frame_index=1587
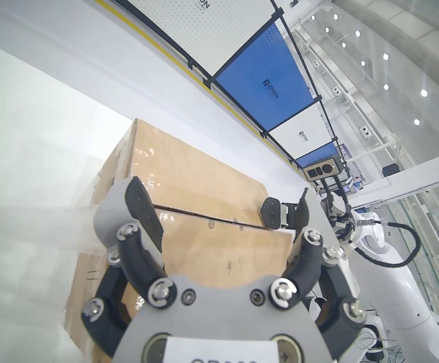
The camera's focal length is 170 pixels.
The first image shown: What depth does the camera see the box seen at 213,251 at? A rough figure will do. 0.2 meters
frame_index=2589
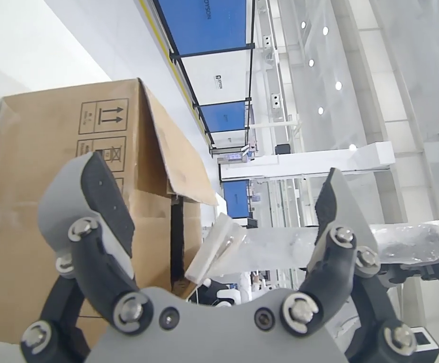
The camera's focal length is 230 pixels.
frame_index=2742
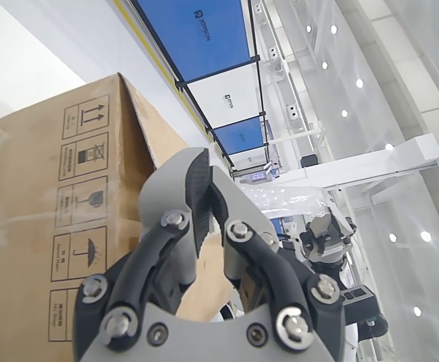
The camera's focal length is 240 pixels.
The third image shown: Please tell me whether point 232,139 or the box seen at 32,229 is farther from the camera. point 232,139
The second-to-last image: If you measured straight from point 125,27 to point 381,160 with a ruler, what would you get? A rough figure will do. 7.5 meters
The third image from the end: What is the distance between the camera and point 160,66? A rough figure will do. 1.7 meters
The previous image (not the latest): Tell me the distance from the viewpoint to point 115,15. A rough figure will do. 1.6 meters
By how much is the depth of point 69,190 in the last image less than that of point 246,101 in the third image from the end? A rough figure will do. 2.4 meters
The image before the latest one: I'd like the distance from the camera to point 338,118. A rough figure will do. 8.0 meters
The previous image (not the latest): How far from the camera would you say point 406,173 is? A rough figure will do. 6.0 meters
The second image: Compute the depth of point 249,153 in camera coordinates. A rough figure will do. 8.0 meters
